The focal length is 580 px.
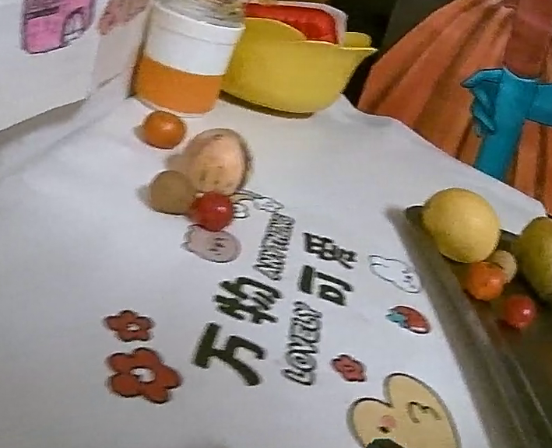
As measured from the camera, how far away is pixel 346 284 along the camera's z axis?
0.35 metres

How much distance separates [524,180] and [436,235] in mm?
696

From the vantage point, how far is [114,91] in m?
0.48

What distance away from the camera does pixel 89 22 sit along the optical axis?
346mm

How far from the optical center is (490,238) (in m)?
0.42

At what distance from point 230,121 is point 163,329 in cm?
32.8

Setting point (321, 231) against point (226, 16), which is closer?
point (321, 231)

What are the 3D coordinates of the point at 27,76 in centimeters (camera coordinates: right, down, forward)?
(-13.7, -8.8, 30.0)

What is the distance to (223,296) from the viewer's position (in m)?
0.29

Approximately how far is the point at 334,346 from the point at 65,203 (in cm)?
17.1

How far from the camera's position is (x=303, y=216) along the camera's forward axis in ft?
1.36

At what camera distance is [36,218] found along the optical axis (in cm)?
29.3

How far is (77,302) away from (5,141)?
0.13m

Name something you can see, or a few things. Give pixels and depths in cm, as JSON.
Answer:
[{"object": "cup", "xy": [188, 57], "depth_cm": 48.6}]

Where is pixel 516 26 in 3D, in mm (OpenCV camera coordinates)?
(425, -350, 903)

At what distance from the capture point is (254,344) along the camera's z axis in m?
0.27

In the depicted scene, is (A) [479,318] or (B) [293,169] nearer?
(A) [479,318]

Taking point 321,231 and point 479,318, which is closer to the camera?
point 479,318
